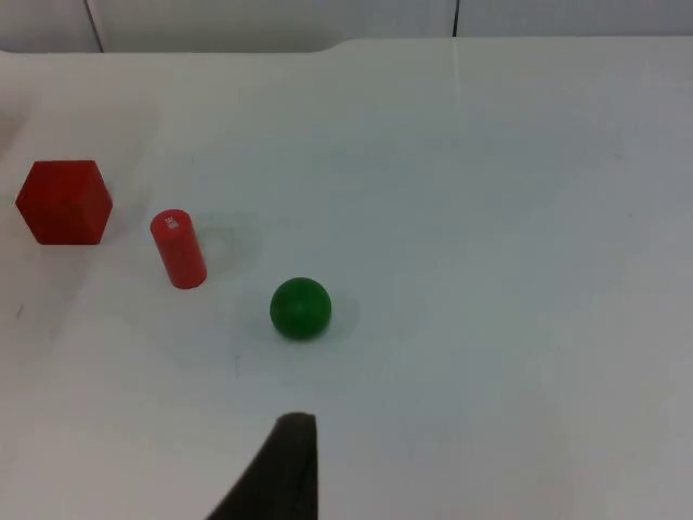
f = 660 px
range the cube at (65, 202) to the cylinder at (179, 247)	10.6 centimeters
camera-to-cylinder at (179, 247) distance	47.3 centimeters
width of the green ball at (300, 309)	4.3 centimeters
